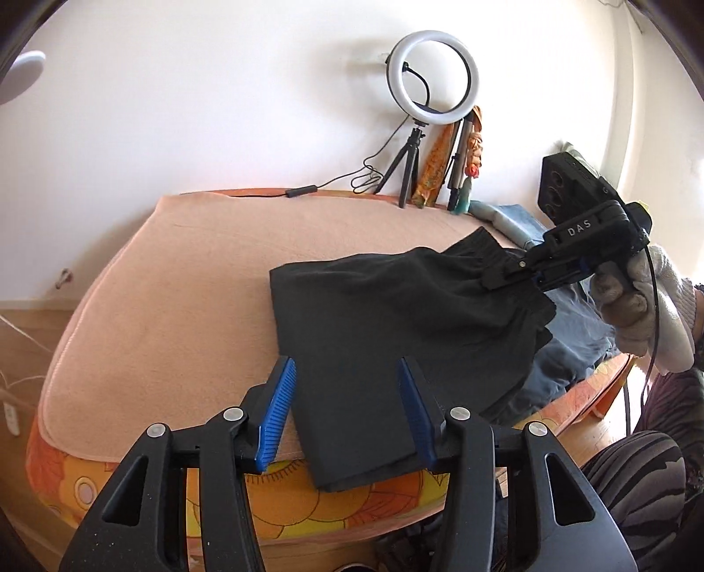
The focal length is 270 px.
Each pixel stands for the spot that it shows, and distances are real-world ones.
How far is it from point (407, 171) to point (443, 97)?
26.3 centimetres

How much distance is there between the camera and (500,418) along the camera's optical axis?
0.15 meters

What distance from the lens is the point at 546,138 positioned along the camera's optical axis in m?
0.68

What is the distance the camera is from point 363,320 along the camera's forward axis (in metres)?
0.19

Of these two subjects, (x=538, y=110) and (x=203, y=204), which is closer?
(x=203, y=204)

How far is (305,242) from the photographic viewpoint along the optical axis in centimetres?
35.6

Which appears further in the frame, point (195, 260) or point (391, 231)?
point (391, 231)

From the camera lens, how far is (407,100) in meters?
0.48

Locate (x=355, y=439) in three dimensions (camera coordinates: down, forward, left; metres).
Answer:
(0.078, 0.127, -0.004)

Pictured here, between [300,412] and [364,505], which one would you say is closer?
[364,505]

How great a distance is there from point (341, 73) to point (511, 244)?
0.57 meters

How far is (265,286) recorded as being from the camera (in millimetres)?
261

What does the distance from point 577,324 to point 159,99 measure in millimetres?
891

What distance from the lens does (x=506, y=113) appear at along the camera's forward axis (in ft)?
1.98

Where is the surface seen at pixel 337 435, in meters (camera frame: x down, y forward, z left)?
(0.076, 0.128, 0.005)

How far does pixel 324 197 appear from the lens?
1.806ft

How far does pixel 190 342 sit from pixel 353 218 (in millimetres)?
354
